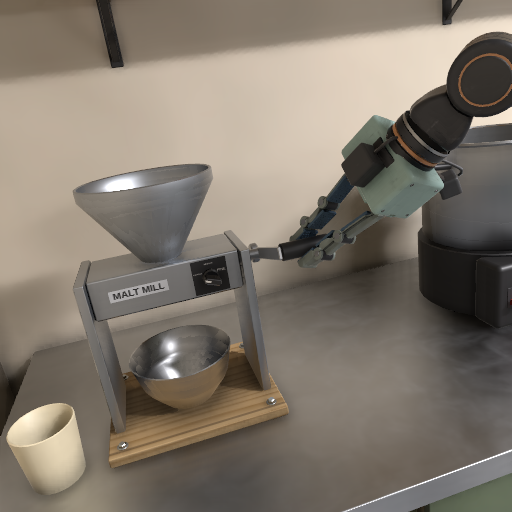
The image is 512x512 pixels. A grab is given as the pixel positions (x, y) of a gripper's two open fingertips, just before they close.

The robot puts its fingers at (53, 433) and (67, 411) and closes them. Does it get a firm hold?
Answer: Yes

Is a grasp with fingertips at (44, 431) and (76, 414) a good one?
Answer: No

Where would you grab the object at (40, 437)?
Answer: [[12, 467], [85, 433]]

